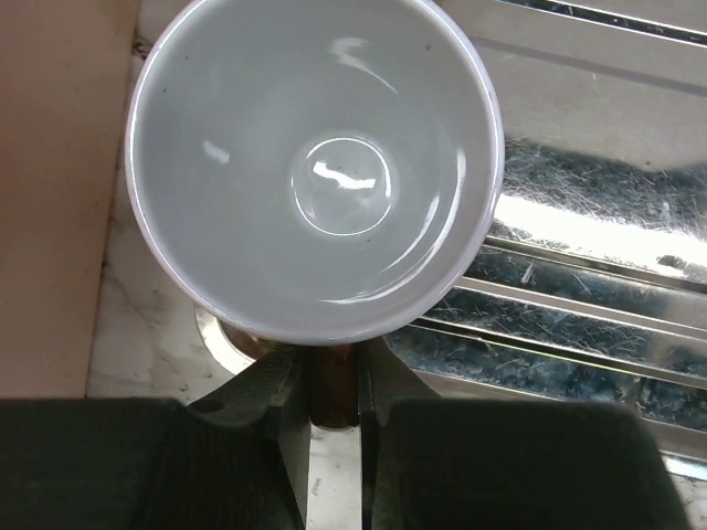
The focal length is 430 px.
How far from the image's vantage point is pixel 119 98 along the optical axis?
0.190 meters

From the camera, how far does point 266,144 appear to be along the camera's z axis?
125mm

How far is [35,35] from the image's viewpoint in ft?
0.397

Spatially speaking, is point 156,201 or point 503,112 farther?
point 503,112

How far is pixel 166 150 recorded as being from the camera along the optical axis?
3.91 inches

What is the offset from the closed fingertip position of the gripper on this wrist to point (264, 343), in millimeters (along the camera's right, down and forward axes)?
(-37, 16, 55)

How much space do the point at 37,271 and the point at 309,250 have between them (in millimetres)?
97

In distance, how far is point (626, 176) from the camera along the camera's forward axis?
19.6cm

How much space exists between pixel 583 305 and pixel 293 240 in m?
0.148

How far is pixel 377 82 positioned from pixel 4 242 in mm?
114

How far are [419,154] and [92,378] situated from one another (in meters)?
0.194

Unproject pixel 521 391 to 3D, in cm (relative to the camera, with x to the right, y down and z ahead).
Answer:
(7.9, 5.8, 20.7)

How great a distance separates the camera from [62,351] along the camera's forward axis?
0.580ft

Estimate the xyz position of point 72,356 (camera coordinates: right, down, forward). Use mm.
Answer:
(-124, 37, 187)

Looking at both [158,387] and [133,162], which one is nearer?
[133,162]

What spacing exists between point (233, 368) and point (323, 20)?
0.158 m

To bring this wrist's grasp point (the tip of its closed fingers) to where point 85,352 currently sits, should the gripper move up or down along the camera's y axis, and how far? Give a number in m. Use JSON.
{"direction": "down", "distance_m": 0.019}

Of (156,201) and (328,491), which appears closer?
(156,201)

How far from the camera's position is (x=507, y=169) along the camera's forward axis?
0.648 ft

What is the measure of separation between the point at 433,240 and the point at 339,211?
0.042 metres

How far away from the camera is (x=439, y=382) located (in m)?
0.207

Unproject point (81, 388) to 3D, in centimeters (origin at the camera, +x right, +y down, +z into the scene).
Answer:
(-13.0, 5.5, 20.2)

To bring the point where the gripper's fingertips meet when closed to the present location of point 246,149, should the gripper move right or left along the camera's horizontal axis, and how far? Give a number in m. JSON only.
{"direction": "left", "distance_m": 0.024}

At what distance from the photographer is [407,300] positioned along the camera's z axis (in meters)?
0.097

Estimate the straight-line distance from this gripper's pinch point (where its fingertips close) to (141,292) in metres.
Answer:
0.113
